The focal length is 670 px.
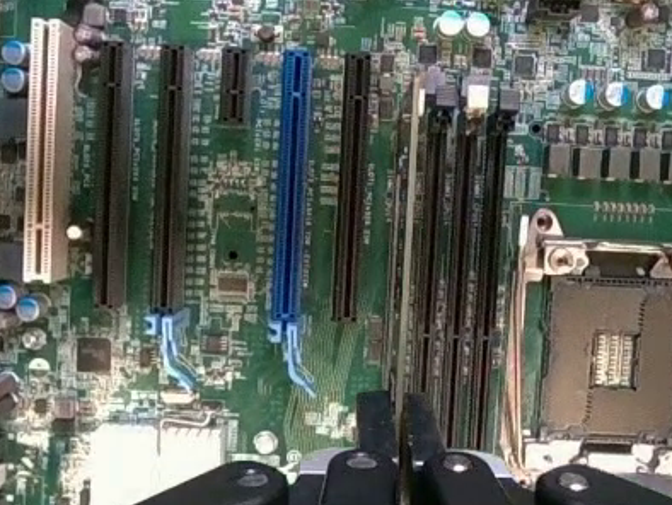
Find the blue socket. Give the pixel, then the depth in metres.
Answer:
(292, 188), 0.222 metres

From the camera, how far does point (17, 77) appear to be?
21.6 cm

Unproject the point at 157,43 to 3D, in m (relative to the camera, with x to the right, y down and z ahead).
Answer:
(-0.060, -0.071, 0.224)

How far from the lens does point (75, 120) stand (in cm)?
22.5

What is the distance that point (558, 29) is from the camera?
0.739ft

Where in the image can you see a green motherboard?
[222,217]

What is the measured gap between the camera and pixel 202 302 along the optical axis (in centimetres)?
23.3

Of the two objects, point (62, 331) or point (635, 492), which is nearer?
point (635, 492)

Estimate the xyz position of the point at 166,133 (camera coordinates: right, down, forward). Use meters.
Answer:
(-0.055, -0.039, 0.217)

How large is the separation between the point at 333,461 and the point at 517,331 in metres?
0.12

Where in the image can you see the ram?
(410,251)

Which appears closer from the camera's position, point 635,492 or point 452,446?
point 635,492

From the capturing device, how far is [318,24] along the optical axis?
0.736 ft

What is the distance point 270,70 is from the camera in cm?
22.6

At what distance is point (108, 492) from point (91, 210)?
0.317 feet

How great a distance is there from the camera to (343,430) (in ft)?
0.78

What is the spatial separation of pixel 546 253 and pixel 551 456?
0.236 ft

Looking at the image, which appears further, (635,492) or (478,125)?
(478,125)

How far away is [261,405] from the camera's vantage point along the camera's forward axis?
0.774ft

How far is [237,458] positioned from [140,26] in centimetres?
15.2
